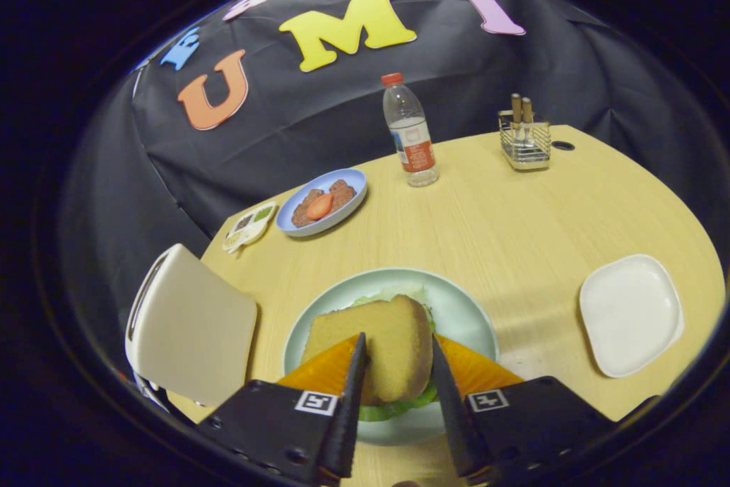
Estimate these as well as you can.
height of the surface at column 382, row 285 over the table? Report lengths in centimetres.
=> approx. 1.6 centimeters
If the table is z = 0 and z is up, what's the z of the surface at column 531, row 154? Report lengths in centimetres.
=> approx. 4.3 centimeters
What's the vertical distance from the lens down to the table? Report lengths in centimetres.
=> approx. 22.3 centimeters
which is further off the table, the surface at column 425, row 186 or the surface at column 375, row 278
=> the surface at column 375, row 278
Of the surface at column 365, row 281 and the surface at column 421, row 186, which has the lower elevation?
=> the surface at column 421, row 186
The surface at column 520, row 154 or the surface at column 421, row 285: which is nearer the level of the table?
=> the surface at column 421, row 285
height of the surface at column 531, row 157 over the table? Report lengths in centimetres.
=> approx. 3.7 centimeters
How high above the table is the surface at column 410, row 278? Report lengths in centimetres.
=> approx. 2.2 centimeters
